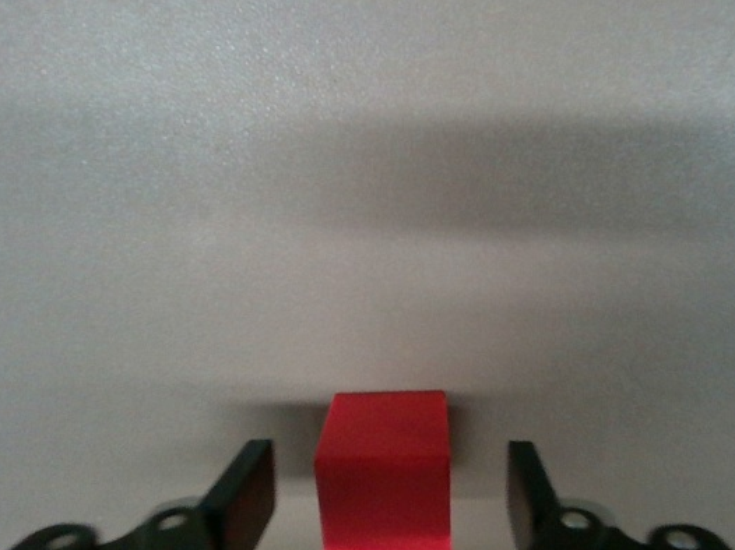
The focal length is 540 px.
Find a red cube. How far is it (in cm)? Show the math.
Pixel: (387, 493)
Endpoints: (316, 479), (450, 478)
Size in pixels = √((450 - 316)² + (479 - 478)²) = 134 px
Real size ≈ 3.4 cm
Depth = focal length · real size / size in pixels = 540 · 3.4 / 134 = 13.7 cm
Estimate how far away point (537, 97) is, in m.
0.136
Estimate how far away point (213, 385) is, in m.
0.159
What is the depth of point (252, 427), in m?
0.162
